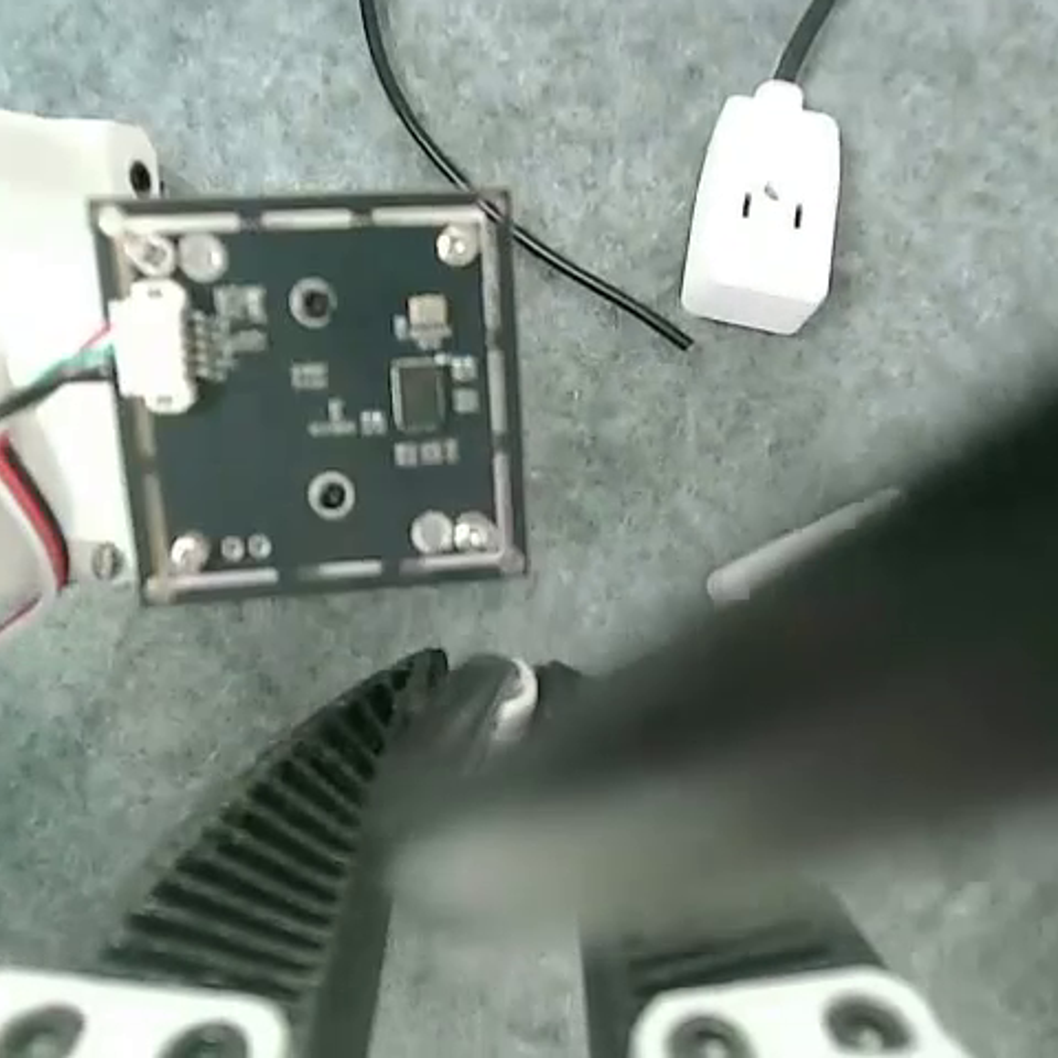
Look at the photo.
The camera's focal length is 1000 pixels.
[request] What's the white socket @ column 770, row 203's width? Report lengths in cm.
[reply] 3.2 centimeters
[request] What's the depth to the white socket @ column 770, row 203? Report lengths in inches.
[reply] 9.0 inches
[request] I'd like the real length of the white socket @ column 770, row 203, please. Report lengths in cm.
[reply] 6.2 centimeters
